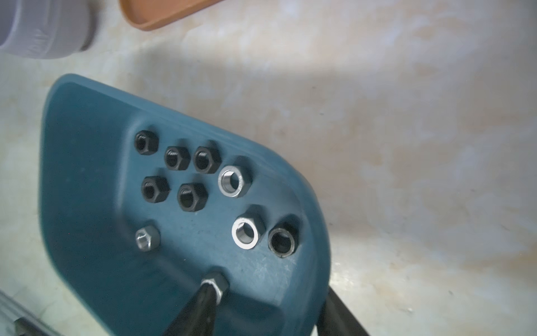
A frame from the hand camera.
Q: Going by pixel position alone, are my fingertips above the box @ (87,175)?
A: No
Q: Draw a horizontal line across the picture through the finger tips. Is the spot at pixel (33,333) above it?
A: No
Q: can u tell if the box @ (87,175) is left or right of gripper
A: Left
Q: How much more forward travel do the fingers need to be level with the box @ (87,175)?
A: 8.8 cm
